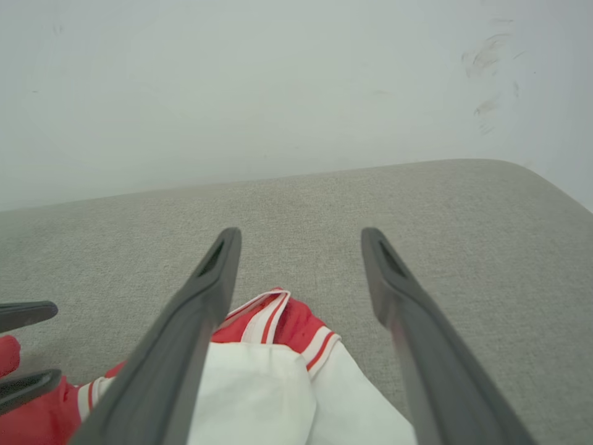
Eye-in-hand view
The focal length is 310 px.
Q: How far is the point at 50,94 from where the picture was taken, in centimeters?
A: 55.3 cm.
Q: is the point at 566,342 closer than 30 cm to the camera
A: Yes.
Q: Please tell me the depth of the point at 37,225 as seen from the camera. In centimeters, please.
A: 43.1 cm.
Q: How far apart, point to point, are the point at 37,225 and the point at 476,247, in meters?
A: 0.573 m.
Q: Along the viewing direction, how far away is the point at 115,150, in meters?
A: 0.615 m.
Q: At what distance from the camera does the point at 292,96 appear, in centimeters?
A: 55.3 cm.
